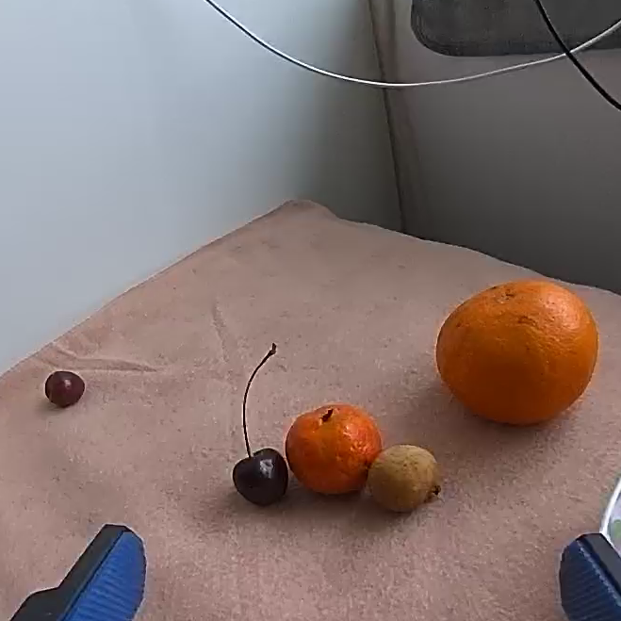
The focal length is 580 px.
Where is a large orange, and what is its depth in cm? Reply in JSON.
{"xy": [518, 351], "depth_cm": 22.9}
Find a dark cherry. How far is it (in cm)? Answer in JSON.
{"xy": [62, 385], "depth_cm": 31.9}
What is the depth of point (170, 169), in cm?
38.8
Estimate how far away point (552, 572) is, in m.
0.201
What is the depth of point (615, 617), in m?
0.083
